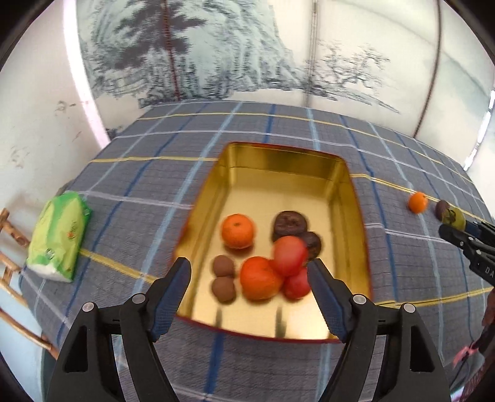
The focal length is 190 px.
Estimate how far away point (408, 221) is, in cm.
23.0
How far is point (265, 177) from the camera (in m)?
0.285
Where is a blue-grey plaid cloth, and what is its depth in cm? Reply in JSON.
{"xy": [148, 197], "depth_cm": 26.5}
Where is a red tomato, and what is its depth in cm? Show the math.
Position in the image: (289, 255)
Opposite edges: (288, 277), (291, 235)
Span in the image = sqrt((291 - 288)^2 + (277 - 235)^2) = 42 px
True span ≈ 3.7 cm
Distance = focal length * true span / span in the image = 190 * 3.7 / 42 = 16.7 cm
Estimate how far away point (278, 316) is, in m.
0.163
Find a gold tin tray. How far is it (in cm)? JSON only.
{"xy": [278, 167], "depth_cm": 28.6}
